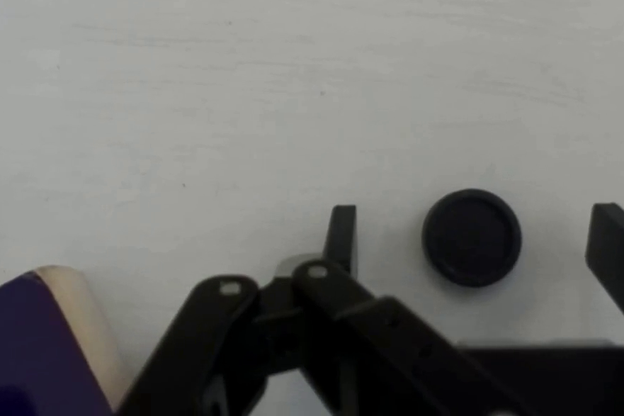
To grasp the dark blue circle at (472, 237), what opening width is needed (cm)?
3.1cm
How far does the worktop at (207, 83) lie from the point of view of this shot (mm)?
172mm
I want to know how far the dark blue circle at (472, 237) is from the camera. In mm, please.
166mm
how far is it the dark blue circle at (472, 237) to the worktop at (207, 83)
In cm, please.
10.0cm
